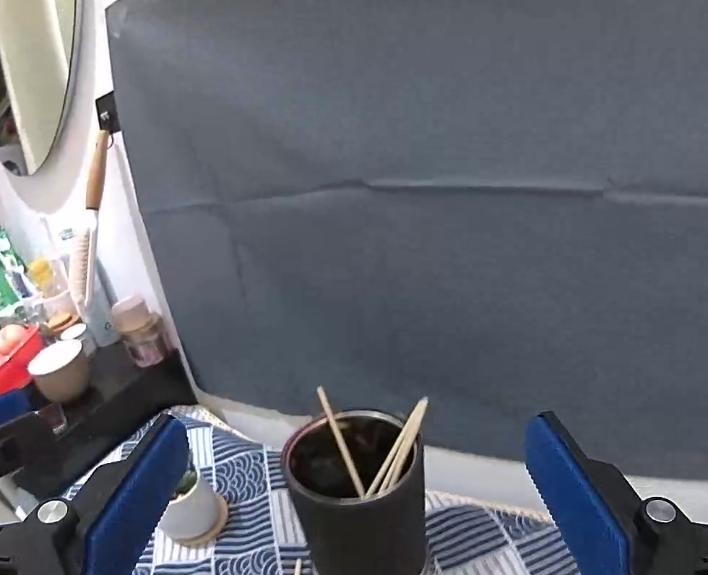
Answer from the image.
Q: Which one's nearer, the small potted plant located at (x=191, y=496) or the red bowl located at (x=2, y=370)?
A: the small potted plant
Q: Is the spot at (x=150, y=292) more distant from the camera than 1200 millimetres? Answer yes or no.
A: no
Q: Say the depth of the spot at (x=618, y=436). No need to be exact.
A: 368 millimetres
Q: Which is farther away in this picture, the spot at (x=157, y=467) or the spot at (x=612, y=97)?
A: the spot at (x=612, y=97)
